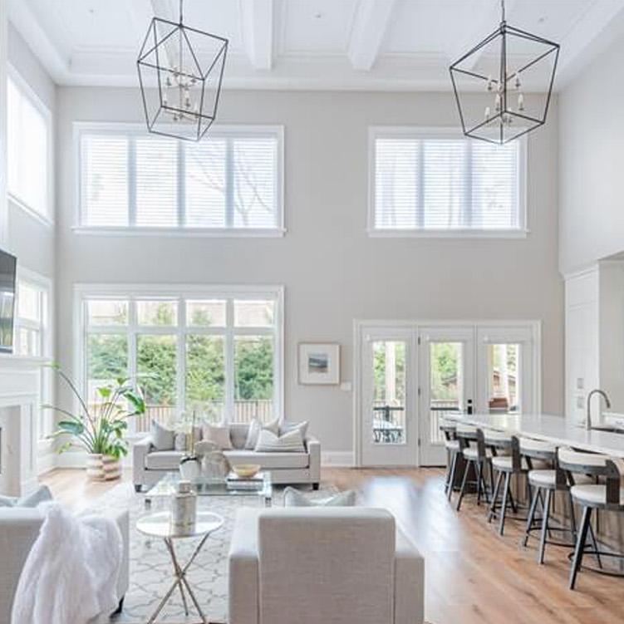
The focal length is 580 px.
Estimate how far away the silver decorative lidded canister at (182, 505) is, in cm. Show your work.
Opposite edges: (183, 480), (183, 536)
Actual size ≈ 28.3 cm
Apparent size = 536 - 480 = 56 px
Distance from the camera = focal length × actual size / apparent size = 580 × 28.3 / 56 = 293.1 cm
